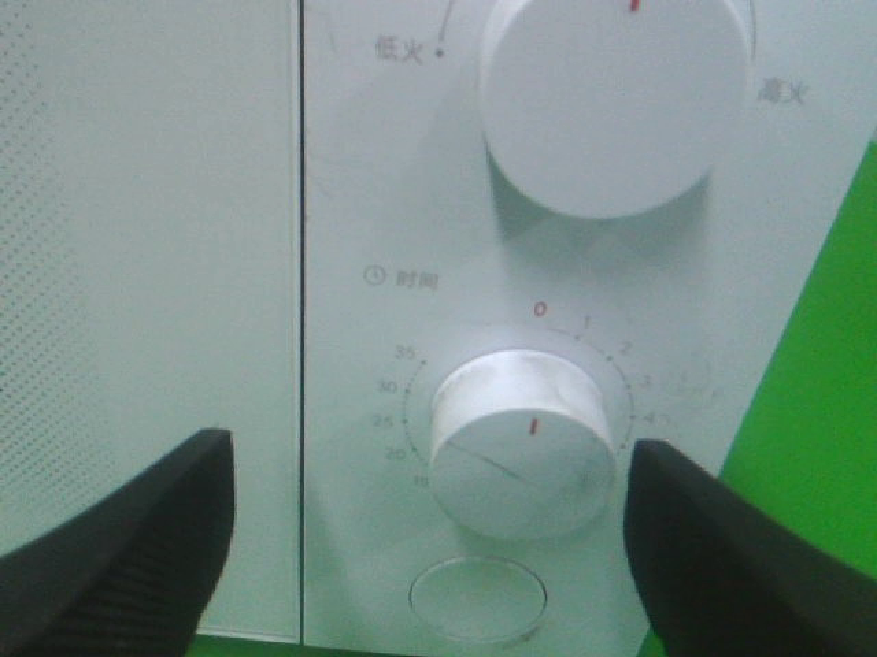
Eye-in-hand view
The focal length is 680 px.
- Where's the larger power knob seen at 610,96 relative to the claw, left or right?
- right
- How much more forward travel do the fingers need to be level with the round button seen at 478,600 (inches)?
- approx. 1.5 inches
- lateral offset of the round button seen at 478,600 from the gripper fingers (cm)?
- right 1.1 centimetres
